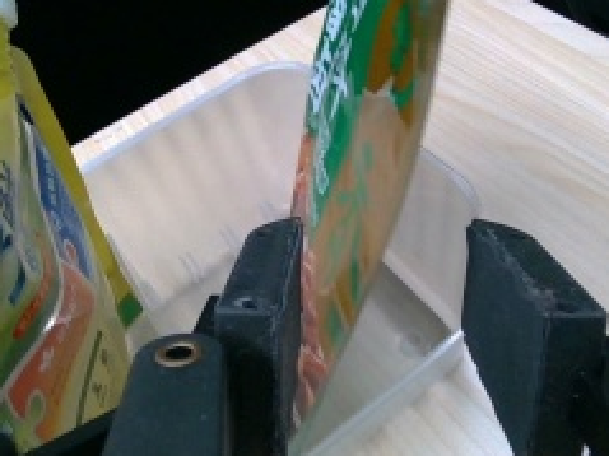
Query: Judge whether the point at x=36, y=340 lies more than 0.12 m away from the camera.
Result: yes
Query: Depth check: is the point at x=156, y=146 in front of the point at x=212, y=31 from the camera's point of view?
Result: yes
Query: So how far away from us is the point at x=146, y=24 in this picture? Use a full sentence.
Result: The image puts the point at x=146, y=24 at a depth of 0.802 m.
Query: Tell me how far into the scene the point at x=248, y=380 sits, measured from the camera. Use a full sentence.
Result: Along the camera's viewing axis, the point at x=248, y=380 is 0.074 m out.
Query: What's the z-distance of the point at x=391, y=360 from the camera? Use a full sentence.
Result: Looking through the camera, the point at x=391, y=360 is about 0.256 m away.
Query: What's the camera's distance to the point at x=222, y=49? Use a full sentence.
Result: From the viewpoint of this photo, the point at x=222, y=49 is 0.891 m away.
